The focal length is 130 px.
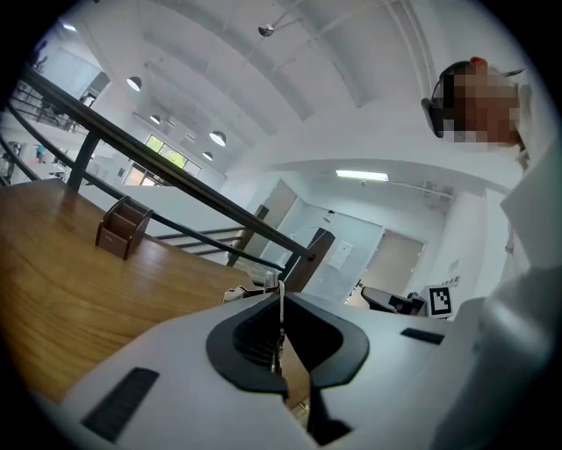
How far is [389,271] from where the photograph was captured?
2182mm

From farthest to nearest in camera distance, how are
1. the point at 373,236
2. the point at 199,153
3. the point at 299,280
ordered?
1. the point at 199,153
2. the point at 373,236
3. the point at 299,280

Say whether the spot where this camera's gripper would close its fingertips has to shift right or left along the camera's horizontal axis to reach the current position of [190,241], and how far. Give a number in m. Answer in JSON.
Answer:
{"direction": "left", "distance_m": 1.419}

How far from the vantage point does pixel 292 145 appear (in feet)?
8.13

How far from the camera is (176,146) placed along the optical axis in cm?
428.0

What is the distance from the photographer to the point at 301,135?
242.1 cm

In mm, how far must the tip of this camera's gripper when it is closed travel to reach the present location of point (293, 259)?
1012

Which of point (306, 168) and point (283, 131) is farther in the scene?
point (283, 131)

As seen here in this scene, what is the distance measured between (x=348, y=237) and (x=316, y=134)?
2.34 metres

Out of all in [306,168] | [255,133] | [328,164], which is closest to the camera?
[328,164]

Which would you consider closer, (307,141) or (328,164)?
(328,164)

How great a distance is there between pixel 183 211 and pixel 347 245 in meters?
3.34

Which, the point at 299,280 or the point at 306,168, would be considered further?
the point at 306,168

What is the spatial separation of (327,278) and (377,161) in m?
2.64

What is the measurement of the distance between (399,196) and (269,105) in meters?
3.94

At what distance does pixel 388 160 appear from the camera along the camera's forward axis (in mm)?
1005

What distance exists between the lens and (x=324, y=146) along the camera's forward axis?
5.758ft

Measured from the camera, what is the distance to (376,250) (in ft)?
8.13

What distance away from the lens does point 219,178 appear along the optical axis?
5875 millimetres

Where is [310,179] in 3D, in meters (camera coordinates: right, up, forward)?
(0.983, 1.509, 4.118)

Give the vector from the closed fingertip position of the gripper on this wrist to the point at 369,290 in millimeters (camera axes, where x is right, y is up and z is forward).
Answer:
(178, -81, 120)

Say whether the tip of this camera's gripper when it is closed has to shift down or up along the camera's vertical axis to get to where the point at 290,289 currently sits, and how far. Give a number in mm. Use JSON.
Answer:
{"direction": "down", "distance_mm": 597}

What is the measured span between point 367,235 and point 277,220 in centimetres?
246.1

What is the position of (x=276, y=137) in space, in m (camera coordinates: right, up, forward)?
(-0.118, 2.634, 3.511)

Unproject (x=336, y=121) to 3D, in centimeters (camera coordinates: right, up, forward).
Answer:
(97.9, 180.9, 184.2)

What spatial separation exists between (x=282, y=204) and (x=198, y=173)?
14.589 ft

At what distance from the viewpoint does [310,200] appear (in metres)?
4.18
